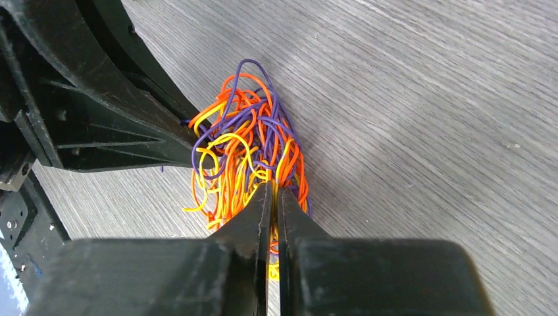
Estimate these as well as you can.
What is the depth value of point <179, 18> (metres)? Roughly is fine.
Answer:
0.23 m
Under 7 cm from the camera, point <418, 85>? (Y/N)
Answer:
N
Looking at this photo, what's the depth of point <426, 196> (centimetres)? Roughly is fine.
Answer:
15 cm
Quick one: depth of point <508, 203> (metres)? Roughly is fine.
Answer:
0.13 m
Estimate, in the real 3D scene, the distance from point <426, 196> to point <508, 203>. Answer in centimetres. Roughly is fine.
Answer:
3 cm
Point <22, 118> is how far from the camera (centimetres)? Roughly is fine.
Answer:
11 cm
